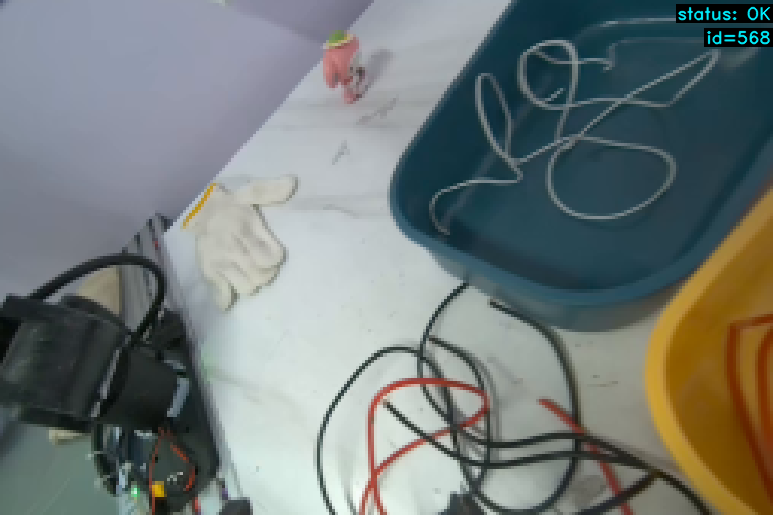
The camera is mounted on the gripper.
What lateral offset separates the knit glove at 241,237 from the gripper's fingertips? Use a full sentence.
To be in line with the knit glove at 241,237, the fingertips should slide 0.106 m to the left.
